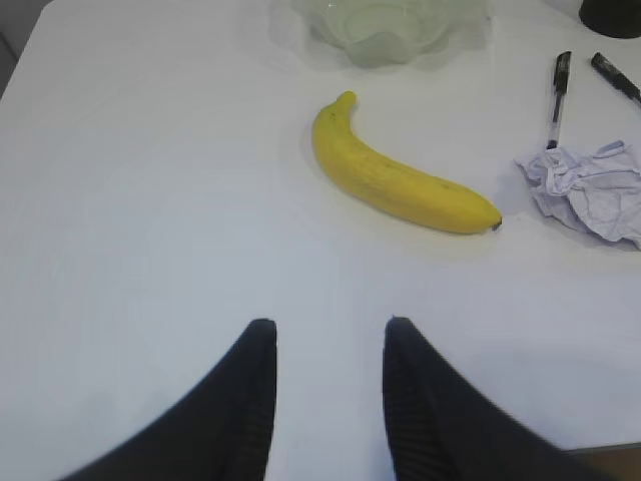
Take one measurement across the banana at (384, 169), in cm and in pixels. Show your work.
True size ≈ 16.5 cm
Edge pixels: (317, 116), (463, 233)
Size in pixels = √((463 - 317)² + (233 - 116)²) = 187 px
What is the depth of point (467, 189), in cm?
39.1
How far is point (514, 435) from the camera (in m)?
0.072
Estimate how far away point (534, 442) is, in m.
0.070
